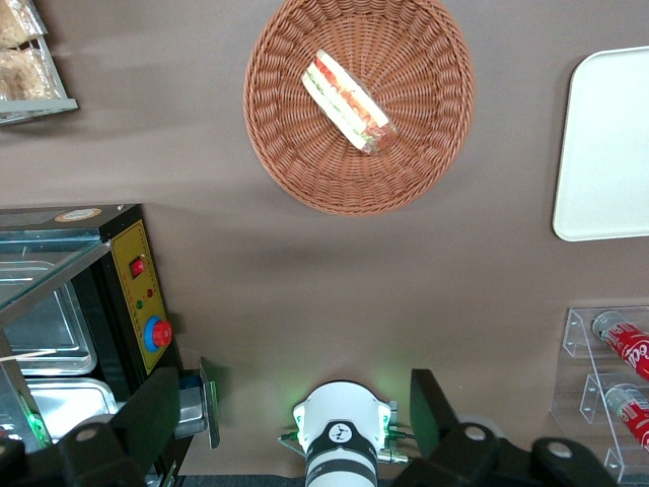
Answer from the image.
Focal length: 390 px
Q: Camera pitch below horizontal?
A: approx. 68 deg
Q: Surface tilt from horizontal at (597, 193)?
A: approx. 0 deg
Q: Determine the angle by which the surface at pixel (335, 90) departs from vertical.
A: approx. 48 deg
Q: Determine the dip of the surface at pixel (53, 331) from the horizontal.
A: approx. 1 deg
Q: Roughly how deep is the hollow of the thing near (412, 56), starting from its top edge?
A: approx. 1.8 inches
